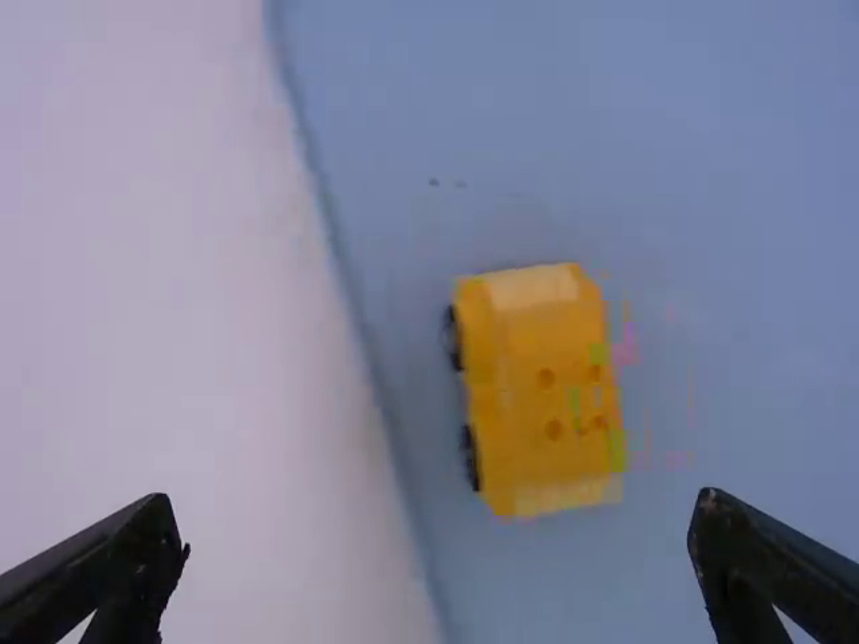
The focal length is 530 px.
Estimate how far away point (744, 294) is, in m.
0.240
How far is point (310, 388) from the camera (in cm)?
23.0
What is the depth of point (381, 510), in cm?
22.9
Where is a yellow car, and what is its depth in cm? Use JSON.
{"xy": [526, 329], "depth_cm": 18.9}
